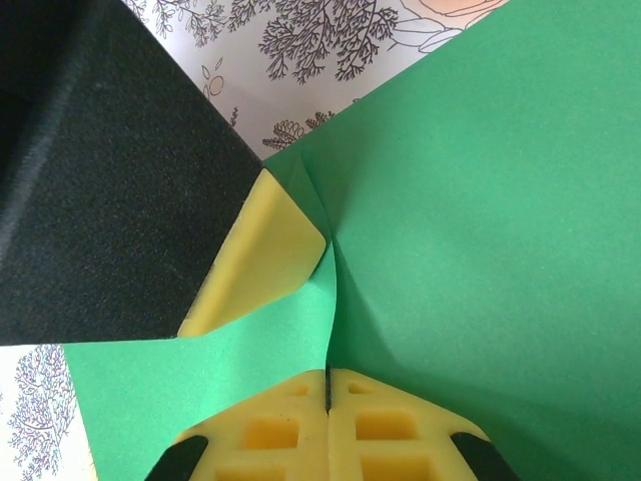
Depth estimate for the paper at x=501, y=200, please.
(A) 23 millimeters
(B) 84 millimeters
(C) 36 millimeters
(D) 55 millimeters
(B) 84 millimeters
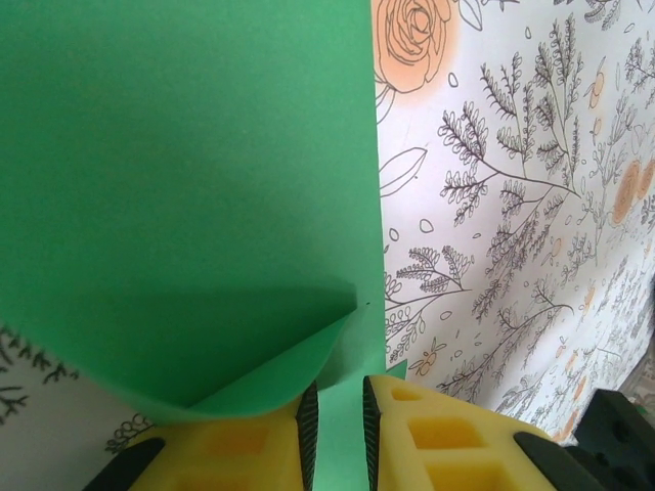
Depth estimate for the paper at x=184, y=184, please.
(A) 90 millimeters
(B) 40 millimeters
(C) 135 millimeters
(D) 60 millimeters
(D) 60 millimeters
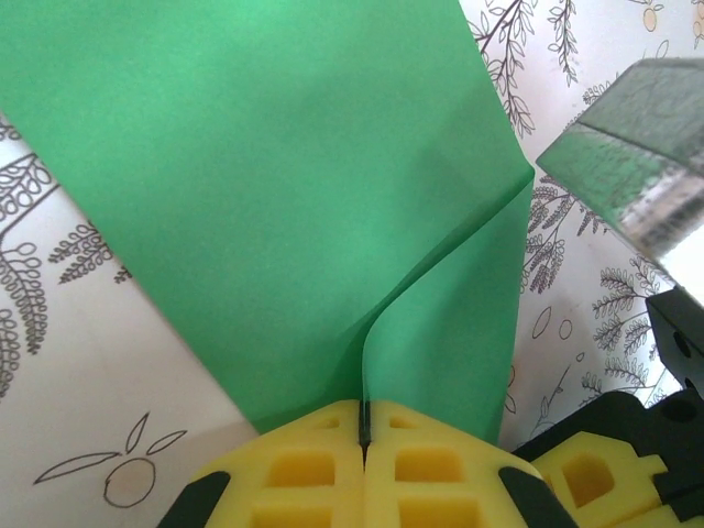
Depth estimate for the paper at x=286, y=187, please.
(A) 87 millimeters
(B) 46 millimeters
(A) 87 millimeters
